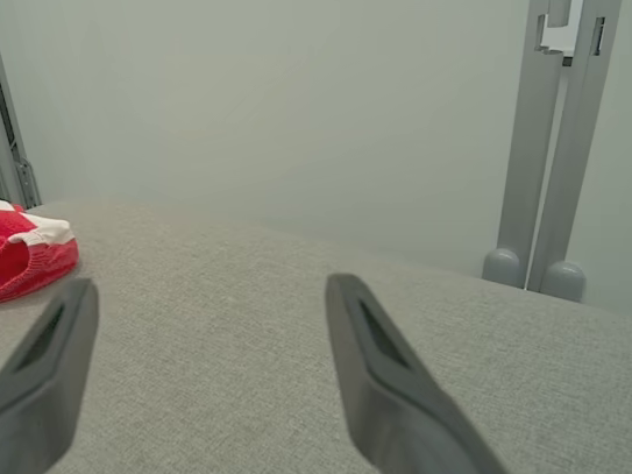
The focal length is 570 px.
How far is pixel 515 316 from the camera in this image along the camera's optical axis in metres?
0.404

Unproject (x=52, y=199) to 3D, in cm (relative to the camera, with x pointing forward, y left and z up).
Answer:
(120.8, 58.4, 8.5)

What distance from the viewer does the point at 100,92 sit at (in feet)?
3.264

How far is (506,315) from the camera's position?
0.403m

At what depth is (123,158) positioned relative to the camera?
1.041 meters

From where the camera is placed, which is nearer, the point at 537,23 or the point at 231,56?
the point at 537,23

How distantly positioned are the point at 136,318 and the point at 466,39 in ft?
1.597

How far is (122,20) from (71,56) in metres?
0.165

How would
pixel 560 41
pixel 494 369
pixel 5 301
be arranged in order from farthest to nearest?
pixel 560 41 → pixel 5 301 → pixel 494 369

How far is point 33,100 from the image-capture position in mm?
1111

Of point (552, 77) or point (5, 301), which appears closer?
point (5, 301)

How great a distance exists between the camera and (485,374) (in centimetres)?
33.9

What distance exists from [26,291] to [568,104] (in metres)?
0.562

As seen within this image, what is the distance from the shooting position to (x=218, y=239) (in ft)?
1.657

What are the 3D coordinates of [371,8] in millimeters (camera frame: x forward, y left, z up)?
(708, -63, 268)

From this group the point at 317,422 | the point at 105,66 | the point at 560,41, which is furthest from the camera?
the point at 105,66

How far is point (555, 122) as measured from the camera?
2.195ft

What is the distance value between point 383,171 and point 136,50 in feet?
1.485

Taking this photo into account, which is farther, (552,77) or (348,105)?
(348,105)

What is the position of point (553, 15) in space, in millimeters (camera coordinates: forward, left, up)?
(628, -229, 218)

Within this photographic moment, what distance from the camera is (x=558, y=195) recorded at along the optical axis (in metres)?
0.698

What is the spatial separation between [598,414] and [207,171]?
730mm

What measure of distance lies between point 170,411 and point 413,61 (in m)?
0.539
